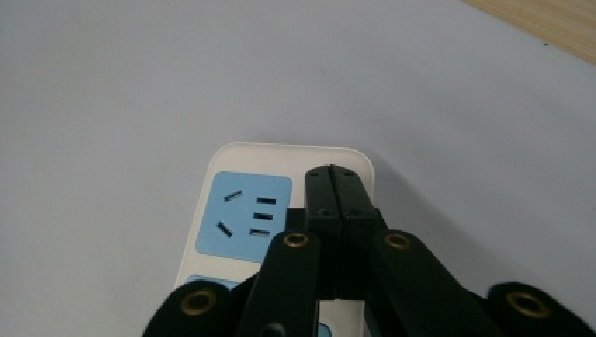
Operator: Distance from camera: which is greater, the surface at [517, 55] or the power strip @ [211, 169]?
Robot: the surface at [517, 55]
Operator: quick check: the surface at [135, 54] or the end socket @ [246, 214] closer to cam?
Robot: The end socket @ [246, 214] is the nearer one.
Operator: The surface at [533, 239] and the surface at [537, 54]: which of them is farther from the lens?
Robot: The surface at [537, 54] is deeper.
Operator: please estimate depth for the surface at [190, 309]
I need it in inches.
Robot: Its depth is about 2.1 inches.
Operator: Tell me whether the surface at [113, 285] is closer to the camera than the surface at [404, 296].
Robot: No
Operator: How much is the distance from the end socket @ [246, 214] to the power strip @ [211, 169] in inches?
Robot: About 1.1 inches apart.
